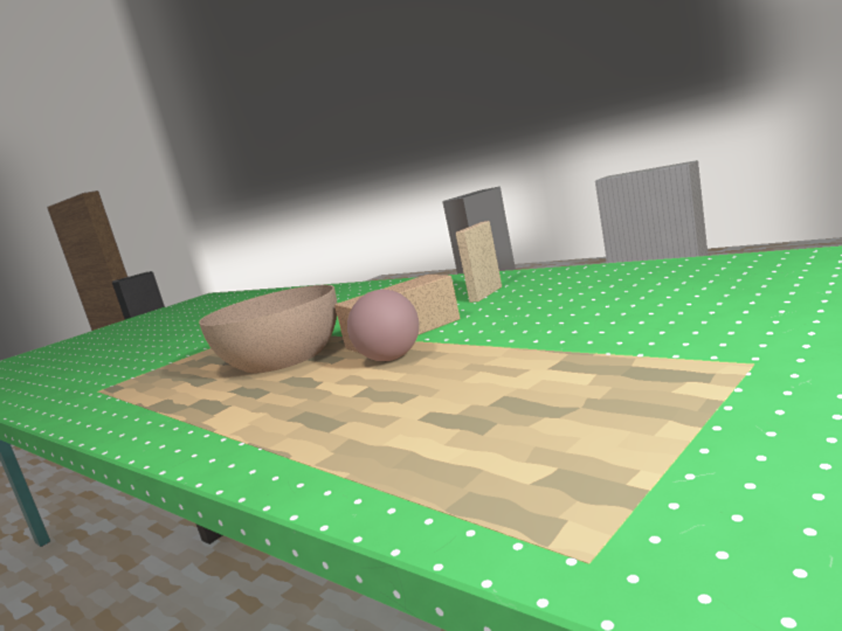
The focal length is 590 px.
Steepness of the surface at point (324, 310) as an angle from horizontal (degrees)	83 deg
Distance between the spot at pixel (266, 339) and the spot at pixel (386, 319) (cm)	13.3 centimeters
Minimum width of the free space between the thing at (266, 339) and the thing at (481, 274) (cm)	15.6 centimeters
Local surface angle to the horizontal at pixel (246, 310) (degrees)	86 deg
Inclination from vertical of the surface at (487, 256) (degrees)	0 deg
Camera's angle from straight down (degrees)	77 deg
